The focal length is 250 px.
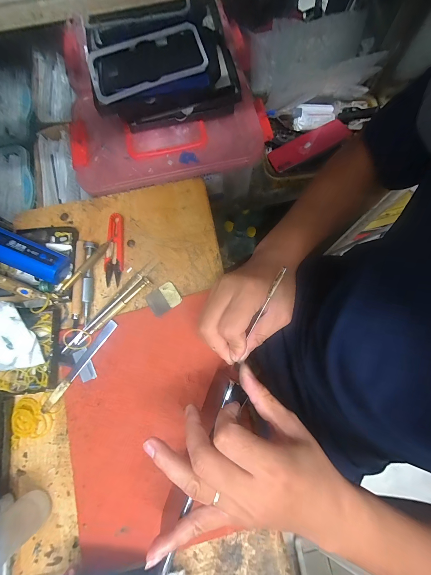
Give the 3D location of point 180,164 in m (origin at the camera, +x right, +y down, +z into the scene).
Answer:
(-0.058, -0.204, 0.414)

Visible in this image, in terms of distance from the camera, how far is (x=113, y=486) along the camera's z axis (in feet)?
0.887

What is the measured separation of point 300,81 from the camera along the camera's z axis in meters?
0.437

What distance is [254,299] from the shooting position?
22.5 cm

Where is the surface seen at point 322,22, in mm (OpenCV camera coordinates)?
(192, -477, 449)

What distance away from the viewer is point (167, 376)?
0.298 metres

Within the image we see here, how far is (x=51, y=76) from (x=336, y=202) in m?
0.628

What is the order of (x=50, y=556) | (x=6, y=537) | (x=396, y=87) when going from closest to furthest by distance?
(x=6, y=537)
(x=50, y=556)
(x=396, y=87)

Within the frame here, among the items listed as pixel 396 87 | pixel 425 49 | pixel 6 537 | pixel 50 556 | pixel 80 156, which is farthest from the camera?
pixel 396 87

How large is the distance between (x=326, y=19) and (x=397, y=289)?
0.509 metres

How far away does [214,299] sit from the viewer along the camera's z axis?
242mm

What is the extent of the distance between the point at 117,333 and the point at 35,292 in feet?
0.361

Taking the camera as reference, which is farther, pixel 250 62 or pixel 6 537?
pixel 250 62

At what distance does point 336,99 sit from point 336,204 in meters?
0.310

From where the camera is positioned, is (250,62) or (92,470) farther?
(250,62)

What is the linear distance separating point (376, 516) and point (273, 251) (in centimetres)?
25.6

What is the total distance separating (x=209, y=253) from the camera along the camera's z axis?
0.339 metres

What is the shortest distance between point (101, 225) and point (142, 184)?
105mm

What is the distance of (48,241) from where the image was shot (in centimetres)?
33.3

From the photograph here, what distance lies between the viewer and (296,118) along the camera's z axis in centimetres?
46.8

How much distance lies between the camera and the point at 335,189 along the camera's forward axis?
322 millimetres

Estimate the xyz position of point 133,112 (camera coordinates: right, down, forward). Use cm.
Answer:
(-12.8, -27.3, 38.8)
